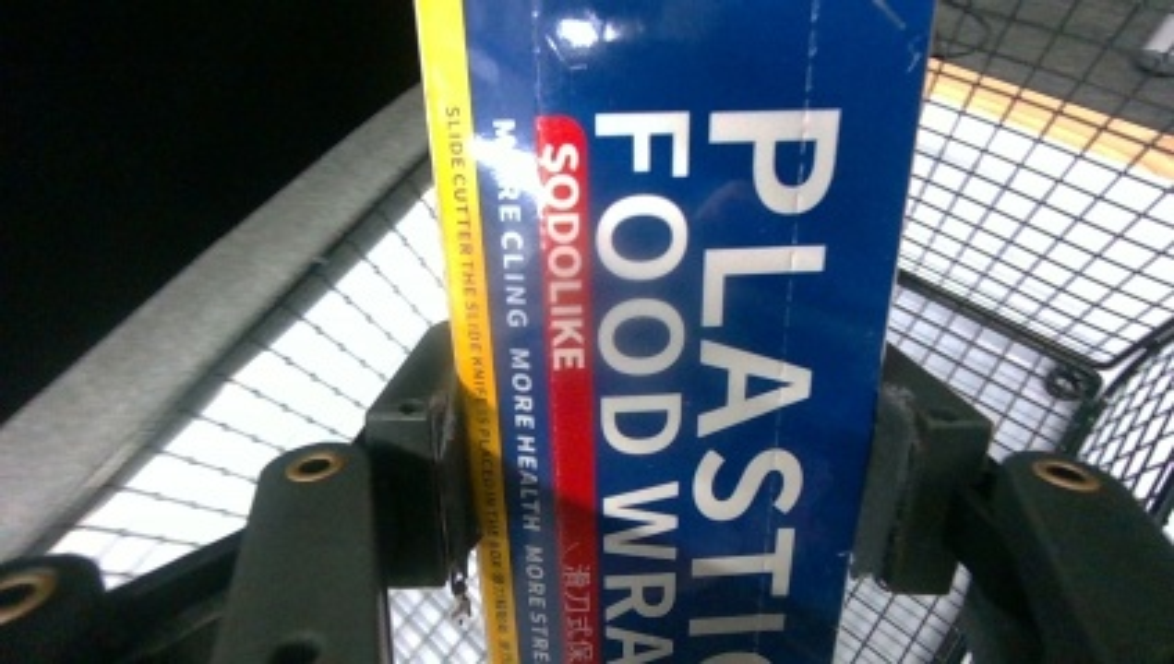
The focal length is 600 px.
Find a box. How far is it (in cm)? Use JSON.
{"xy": [674, 136], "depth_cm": 5.8}
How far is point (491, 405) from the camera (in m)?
0.07
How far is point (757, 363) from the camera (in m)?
0.07
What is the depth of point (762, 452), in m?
0.07
